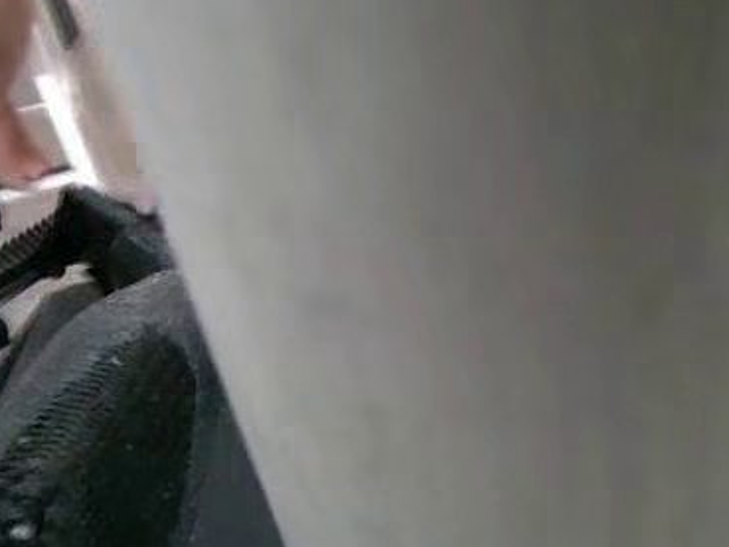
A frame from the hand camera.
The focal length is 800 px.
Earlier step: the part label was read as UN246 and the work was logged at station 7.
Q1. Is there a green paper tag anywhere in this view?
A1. No, there is no green paper tag in view.

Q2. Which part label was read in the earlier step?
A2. The part label was read as UN246.

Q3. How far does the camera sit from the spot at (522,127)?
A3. About 1.7 in.

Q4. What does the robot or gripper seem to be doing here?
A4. The dark gripper is right up against a large plain grey surface, but the exact task can't be told from this photo.

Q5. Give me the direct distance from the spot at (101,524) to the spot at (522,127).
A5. About 1.9 in.

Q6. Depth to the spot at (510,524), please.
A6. About 2.3 in.

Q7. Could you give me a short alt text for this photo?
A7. Blurry close-up of a smooth grey surface beside a dark, ridged gripper part, with a bright patch in the top left corner.

